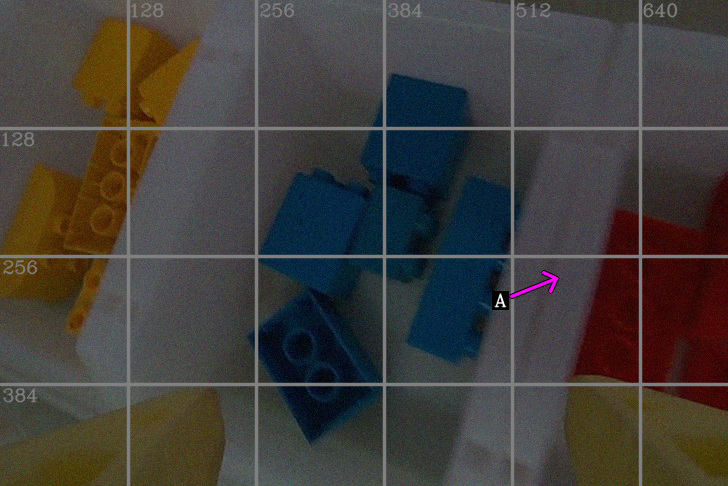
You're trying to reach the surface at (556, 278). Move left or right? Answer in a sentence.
To grasp the surface at (556, 278), the jaws have to slide right.
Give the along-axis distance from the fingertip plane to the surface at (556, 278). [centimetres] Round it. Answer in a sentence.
Only counting the approach direction, the surface at (556, 278) is forward of the fingertip plane by 5 centimetres.
